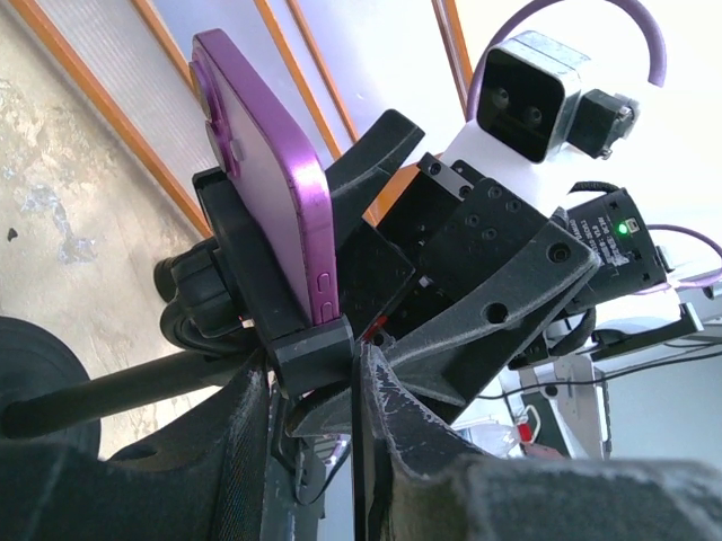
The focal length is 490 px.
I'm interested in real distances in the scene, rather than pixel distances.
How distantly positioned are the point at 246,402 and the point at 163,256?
341mm

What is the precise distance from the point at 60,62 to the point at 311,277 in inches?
12.91

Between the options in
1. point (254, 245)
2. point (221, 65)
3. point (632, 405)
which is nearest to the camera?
point (221, 65)

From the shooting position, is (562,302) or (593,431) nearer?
(562,302)

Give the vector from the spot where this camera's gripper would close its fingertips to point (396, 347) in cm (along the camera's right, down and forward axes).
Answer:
(2.4, -0.1, 1.4)

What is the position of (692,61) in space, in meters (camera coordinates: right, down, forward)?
(0.419, -0.265, 0.623)

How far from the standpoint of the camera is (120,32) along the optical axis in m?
0.44

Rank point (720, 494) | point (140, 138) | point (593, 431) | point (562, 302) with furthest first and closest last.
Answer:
point (593, 431), point (140, 138), point (562, 302), point (720, 494)

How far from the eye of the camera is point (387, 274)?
227 mm

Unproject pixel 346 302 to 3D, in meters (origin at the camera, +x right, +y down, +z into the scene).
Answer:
(-0.007, 0.016, 0.234)

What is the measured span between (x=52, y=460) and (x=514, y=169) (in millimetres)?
218

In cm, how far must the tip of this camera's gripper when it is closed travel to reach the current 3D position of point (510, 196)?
11.4

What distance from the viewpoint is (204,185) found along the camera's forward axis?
0.516ft

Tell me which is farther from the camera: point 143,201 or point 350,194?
point 143,201

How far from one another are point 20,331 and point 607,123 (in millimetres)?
289

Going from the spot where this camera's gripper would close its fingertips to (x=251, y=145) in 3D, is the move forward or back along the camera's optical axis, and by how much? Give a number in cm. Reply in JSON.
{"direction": "back", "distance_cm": 3.0}

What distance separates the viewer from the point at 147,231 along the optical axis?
0.40 m

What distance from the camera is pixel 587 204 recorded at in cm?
25.8

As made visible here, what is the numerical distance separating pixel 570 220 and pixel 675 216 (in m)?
0.62

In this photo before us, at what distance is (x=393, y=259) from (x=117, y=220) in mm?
246

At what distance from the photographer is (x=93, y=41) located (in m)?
0.40

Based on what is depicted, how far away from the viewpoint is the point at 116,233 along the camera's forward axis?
358 millimetres

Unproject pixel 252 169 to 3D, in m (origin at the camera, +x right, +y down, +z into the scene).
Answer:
(-0.029, -0.026, 0.127)

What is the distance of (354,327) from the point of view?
0.23m

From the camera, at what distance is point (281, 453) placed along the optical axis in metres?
0.47

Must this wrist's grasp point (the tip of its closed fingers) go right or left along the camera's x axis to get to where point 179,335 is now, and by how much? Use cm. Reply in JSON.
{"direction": "left", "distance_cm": 5.0}

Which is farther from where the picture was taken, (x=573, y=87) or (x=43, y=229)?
(x=43, y=229)
